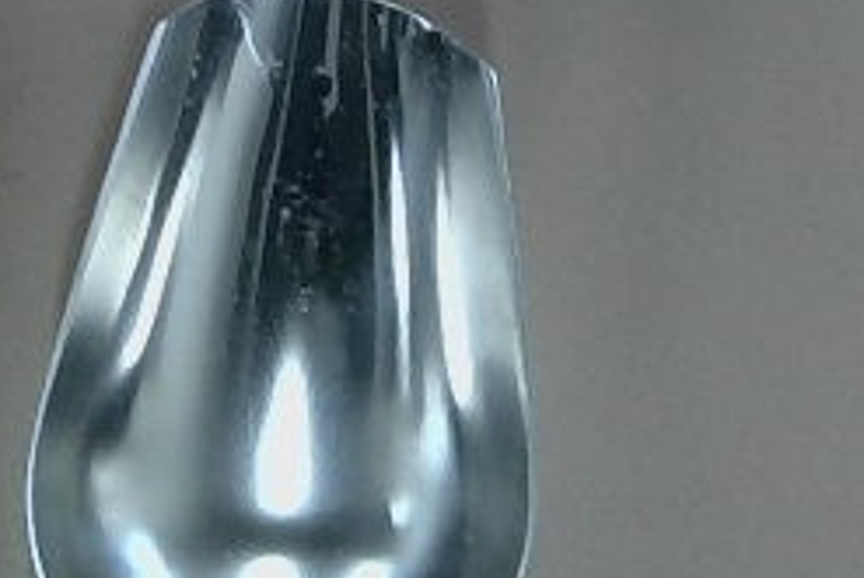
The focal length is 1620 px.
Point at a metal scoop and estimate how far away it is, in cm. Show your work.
Pixel: (285, 411)
Edge pixels: (33, 455), (526, 455)
Span in the image = 526 - 33 = 493 px
Physical span ≈ 9.8 cm
Depth = focal length · physical span / span in the image = 1620 · 9.8 / 493 = 32.2 cm
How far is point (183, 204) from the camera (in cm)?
32.3
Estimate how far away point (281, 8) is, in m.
0.333
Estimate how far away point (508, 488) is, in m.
0.321
